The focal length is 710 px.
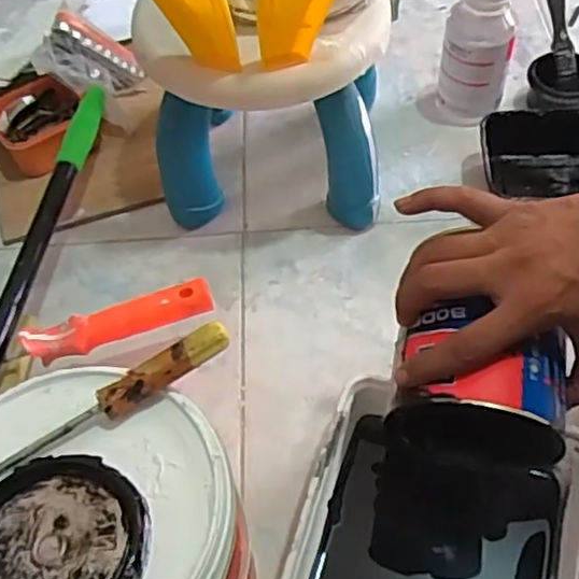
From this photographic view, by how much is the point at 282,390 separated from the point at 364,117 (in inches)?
9.96

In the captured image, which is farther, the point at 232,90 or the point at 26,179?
the point at 26,179

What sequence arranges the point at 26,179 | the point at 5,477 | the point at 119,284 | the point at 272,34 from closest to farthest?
the point at 5,477, the point at 272,34, the point at 119,284, the point at 26,179

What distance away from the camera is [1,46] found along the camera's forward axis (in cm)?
84.6

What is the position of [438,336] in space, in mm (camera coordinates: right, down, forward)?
(90, 28, 429)

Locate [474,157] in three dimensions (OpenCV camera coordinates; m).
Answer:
(0.204, -0.145, 0.782)

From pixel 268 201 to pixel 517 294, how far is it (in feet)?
1.388

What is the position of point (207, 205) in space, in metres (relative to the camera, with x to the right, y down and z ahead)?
(-0.084, -0.086, 0.730)

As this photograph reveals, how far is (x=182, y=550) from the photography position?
14.71 inches

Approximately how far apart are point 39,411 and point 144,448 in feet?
0.232

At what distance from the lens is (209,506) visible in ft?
1.272

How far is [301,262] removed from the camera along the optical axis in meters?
0.717

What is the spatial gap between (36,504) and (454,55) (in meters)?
0.598

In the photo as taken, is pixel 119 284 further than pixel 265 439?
Yes

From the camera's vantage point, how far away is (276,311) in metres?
0.688

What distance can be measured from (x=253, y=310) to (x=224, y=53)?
240 mm

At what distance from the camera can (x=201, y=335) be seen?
42.1 cm

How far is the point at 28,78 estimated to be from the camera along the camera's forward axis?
80.6 centimetres

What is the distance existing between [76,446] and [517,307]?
26.6cm

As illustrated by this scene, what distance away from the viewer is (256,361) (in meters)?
0.653

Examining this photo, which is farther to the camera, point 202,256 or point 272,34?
point 202,256

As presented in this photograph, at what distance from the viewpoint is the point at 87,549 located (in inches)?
14.83

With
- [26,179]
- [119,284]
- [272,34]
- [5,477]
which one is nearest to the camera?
[5,477]
